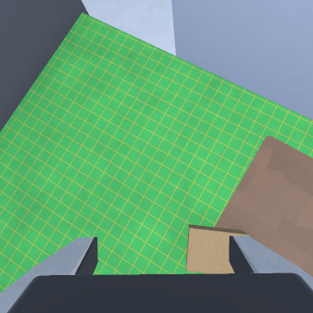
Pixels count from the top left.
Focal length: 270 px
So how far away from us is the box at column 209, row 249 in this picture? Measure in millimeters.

approx. 362 mm

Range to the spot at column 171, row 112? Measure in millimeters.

approx. 460 mm

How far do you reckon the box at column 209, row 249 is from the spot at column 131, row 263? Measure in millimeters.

approx. 136 mm

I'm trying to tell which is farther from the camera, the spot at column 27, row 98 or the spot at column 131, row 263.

the spot at column 27, row 98

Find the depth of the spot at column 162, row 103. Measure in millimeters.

approx. 465 mm

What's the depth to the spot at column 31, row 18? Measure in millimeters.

approx. 421 mm

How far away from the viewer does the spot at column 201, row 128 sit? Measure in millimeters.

approx. 449 mm

